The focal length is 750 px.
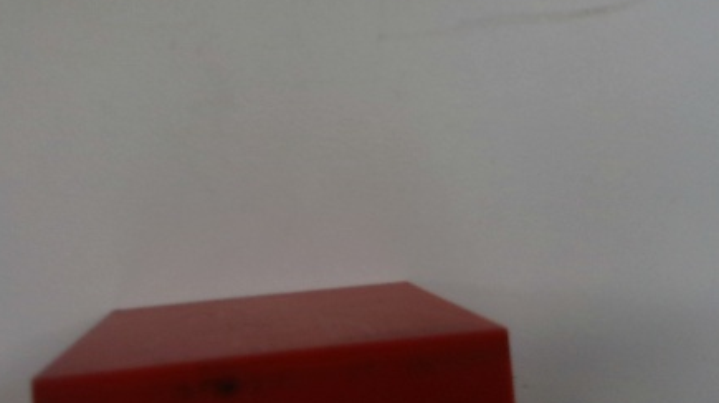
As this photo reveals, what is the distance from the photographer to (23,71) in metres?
0.121

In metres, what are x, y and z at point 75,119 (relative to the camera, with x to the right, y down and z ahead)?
(-0.048, -0.014, 0.124)

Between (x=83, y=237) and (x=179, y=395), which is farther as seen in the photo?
(x=83, y=237)

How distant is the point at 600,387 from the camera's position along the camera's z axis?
0.129m

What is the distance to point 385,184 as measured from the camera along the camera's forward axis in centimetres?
12.4

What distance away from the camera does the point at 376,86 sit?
0.122 meters

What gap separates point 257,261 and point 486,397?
0.049m

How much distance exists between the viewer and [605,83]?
12.4cm

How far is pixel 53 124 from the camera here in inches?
4.86

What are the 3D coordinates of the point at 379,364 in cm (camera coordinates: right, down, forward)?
(0.2, 1.9, 8.9)

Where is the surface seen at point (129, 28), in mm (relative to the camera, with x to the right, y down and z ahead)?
(-38, -28, 121)

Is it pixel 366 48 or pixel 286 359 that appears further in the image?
pixel 366 48

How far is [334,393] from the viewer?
0.087 meters

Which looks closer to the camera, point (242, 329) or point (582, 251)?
point (242, 329)

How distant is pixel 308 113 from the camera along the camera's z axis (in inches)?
4.81

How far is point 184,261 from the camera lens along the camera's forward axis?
0.127 meters

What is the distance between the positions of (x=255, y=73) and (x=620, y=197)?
0.208 ft

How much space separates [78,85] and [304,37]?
39 millimetres

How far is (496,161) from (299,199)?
0.033 metres

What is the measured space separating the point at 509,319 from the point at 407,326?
3.8 centimetres
